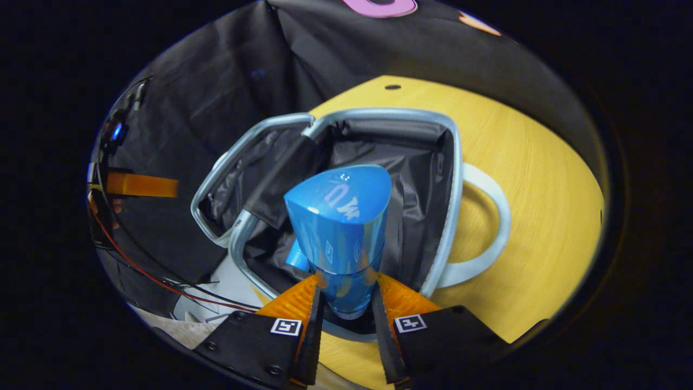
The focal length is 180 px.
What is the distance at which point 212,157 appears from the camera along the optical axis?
0.602 metres

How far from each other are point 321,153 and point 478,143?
0.969ft

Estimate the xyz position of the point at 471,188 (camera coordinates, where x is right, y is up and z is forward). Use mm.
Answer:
(181, 21, 205)

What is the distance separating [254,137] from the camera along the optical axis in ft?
1.181

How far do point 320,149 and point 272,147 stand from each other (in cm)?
11.6

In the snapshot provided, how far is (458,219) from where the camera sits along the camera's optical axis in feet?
0.633

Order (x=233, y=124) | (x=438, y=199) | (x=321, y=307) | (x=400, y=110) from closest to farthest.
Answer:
(x=321, y=307)
(x=438, y=199)
(x=400, y=110)
(x=233, y=124)

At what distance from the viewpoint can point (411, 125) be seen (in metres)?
0.230

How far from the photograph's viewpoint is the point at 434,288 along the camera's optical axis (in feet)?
0.360

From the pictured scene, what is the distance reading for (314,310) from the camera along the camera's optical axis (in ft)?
0.269

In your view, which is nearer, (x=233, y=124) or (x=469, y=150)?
(x=469, y=150)

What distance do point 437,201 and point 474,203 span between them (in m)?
0.071

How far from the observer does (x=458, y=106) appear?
1.009ft

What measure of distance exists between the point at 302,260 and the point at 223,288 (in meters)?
1.225

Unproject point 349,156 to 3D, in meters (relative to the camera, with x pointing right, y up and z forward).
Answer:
(0.006, 0.087, 0.293)

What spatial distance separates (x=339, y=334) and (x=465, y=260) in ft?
0.546

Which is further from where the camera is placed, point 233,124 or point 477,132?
point 233,124

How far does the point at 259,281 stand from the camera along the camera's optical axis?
0.141m

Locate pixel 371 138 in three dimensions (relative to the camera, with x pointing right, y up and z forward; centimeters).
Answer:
(4.4, 12.4, 28.2)

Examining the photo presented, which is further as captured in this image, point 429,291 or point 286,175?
point 286,175

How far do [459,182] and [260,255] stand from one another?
0.842 feet

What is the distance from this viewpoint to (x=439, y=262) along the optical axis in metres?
0.116

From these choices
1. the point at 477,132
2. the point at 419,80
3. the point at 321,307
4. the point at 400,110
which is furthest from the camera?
the point at 419,80
